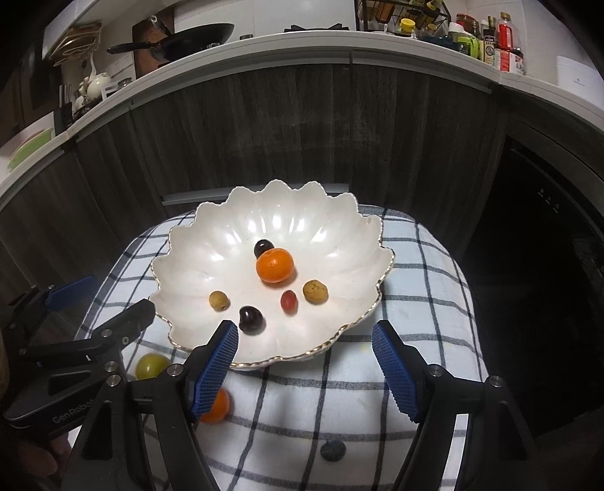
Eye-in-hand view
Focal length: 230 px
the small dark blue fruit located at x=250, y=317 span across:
2.6cm
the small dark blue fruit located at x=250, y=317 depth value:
23.8cm
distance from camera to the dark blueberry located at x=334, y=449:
14.8cm
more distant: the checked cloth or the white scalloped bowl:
The white scalloped bowl
